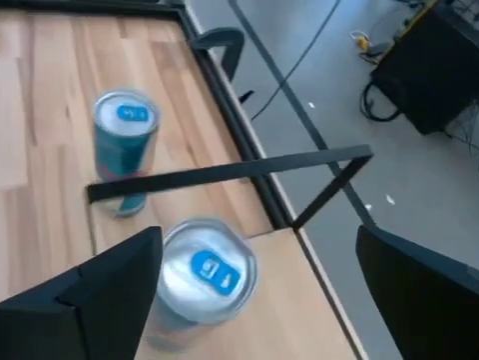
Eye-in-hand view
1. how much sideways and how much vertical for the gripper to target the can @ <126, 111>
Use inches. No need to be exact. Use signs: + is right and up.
-4, 1
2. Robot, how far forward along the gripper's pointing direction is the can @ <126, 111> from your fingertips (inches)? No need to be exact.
7
